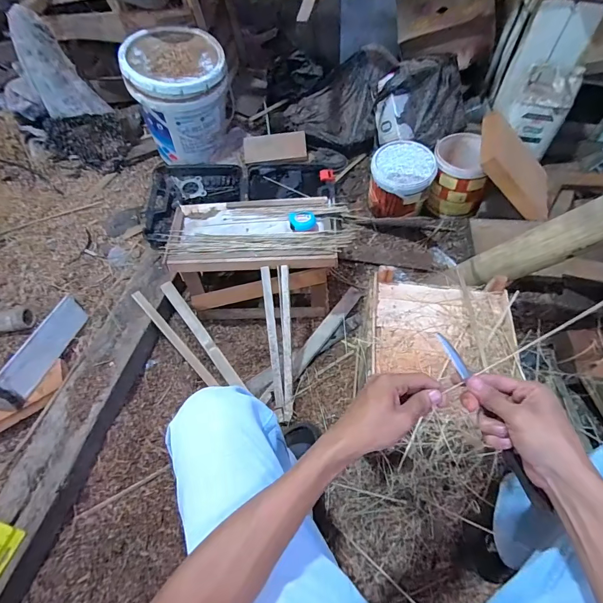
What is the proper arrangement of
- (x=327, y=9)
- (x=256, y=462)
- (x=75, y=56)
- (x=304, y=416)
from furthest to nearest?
(x=327, y=9) > (x=75, y=56) > (x=304, y=416) > (x=256, y=462)

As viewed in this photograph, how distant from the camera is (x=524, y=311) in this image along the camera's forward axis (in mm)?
954

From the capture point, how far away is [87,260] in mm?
1084

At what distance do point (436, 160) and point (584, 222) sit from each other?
489 millimetres

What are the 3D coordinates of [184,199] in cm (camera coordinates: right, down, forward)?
(-36.0, -31.4, 111.3)

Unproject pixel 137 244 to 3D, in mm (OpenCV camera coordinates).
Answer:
(-503, -173, 1108)

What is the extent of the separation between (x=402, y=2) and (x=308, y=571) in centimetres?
164.9

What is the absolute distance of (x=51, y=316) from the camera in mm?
866

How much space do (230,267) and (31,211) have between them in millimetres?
808

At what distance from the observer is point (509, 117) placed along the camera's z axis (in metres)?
1.144

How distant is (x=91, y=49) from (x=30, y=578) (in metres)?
1.597

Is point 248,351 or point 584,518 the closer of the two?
point 584,518

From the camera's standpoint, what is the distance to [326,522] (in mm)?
725

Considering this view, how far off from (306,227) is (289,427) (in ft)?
1.524

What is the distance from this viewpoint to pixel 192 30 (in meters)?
1.097

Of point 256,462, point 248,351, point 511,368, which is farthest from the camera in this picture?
point 248,351

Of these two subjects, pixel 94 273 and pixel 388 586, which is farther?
pixel 94 273

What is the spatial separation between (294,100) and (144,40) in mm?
554

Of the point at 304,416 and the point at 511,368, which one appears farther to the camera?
the point at 304,416

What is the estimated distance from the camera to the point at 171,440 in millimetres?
409

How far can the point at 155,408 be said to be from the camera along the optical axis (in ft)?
2.840

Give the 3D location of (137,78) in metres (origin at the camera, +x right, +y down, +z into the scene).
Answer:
(-0.446, -0.607, 0.983)

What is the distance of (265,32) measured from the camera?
1476 millimetres
